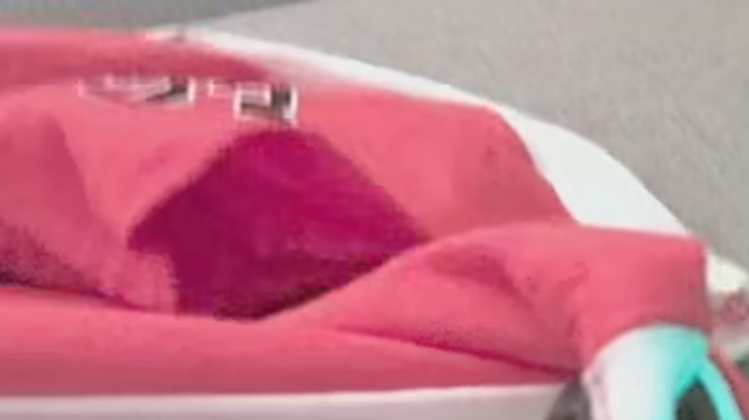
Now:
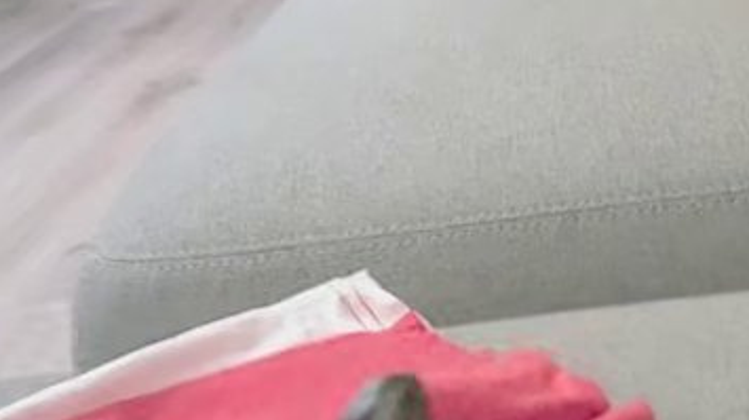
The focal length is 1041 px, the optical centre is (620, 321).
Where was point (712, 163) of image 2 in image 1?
out of view
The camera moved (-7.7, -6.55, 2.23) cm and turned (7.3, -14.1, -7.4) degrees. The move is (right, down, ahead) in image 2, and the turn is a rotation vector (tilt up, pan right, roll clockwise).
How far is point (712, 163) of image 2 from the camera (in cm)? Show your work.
Same point in image 1: out of view, so can't triangulate
Depth by eye ≈ 54.1 cm
